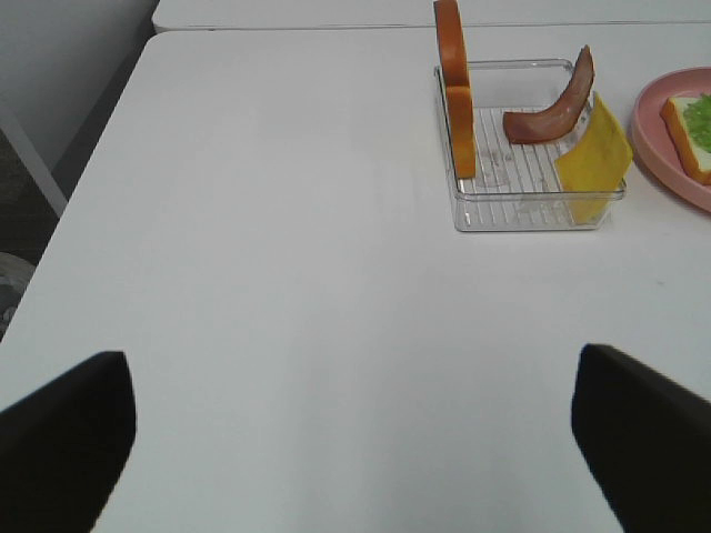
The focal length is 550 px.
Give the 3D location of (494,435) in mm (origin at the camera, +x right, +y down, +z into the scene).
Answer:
(91, 125, 354)

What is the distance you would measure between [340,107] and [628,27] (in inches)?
14.94

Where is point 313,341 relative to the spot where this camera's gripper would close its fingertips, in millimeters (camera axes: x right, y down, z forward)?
(-29, 42, 283)

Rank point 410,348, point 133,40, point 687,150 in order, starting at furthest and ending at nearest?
1. point 133,40
2. point 687,150
3. point 410,348

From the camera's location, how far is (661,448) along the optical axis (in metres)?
0.092

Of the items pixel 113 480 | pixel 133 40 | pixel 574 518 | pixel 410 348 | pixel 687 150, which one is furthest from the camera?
pixel 133 40

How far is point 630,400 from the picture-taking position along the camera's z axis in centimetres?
10.0

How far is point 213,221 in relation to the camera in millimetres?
486

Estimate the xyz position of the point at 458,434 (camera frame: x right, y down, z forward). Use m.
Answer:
(0.068, 0.124, 0.355)

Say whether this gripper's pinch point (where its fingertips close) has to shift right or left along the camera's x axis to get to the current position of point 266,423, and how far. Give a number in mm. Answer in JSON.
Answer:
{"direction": "left", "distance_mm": 58}

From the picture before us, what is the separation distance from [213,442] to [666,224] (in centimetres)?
40.0

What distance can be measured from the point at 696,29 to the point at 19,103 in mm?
772

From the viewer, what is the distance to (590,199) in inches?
17.38

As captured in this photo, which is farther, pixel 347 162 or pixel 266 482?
pixel 347 162

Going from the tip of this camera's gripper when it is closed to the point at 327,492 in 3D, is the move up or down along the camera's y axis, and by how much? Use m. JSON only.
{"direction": "down", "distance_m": 0.120}

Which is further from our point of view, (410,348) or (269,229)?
(269,229)

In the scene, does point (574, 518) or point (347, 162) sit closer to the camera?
point (574, 518)

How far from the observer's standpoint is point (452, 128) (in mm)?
467

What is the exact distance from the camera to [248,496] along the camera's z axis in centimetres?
33.4

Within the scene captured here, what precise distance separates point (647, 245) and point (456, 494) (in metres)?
0.264

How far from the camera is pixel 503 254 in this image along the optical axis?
45.3cm

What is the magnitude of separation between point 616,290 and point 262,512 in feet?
0.989

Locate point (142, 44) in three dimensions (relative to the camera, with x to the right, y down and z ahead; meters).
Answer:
(-0.289, -0.271, 0.759)

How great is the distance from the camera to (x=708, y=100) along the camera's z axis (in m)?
0.532

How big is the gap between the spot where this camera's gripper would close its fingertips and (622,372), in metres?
0.054

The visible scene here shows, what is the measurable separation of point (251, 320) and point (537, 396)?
0.691ft

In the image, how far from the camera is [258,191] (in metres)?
0.510
